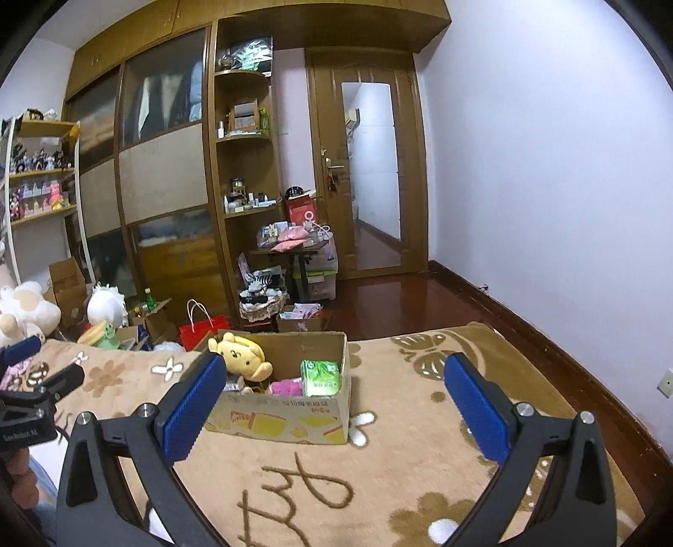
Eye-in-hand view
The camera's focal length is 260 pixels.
Question: From this vantage point, how far off is the spot at pixel (317, 339) (centimeters)? Leave out the unit.
Answer: 42.1

Question: Camera distance of the spot at pixel (311, 136) (centimeters)? Leave out the unit.
Answer: 174.6

Question: Which has the lower depth value, the plush dog at pixel (244, 354) or the spot at pixel (254, 445)?
Answer: spot at pixel (254, 445)

Question: Between the green pack at pixel (322, 377) and the plush dog at pixel (244, 354), what's the distance (centimeters)? Leave out the unit.
Answer: 14.1

Question: From where this photo was taken, how far away is the green pack at pixel (322, 377) (centimeters)? Leave out the unit.
Answer: 35.0

Question: How far does the spot at pixel (293, 385) lie from the point of view of this shot (centimeters)? Leave out the unit.
Answer: 39.4

